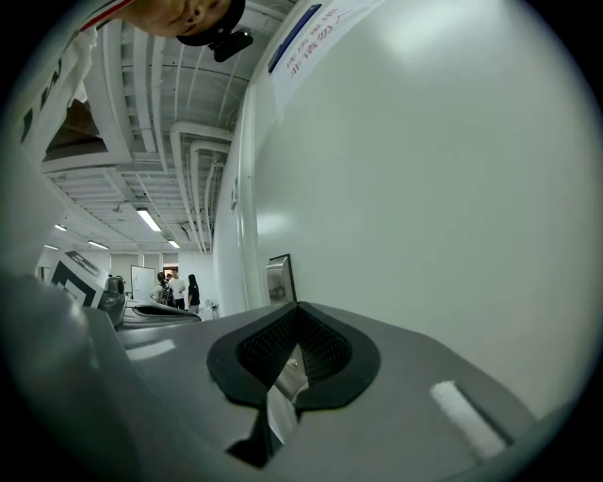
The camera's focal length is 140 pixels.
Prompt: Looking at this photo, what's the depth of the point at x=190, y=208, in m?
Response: Along the camera's viewing axis, the point at x=190, y=208 is 1.833 m out.

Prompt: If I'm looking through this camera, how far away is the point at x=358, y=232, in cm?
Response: The point at x=358, y=232 has a depth from the camera of 10.6 cm.

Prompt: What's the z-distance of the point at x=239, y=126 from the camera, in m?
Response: The point at x=239, y=126 sits 0.670 m from the camera.

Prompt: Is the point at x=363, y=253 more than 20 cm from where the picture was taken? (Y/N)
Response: N

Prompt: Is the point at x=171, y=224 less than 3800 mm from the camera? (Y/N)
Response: Y

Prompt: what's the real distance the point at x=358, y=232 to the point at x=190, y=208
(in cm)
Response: The point at x=358, y=232 and the point at x=190, y=208 are 249.9 cm apart.

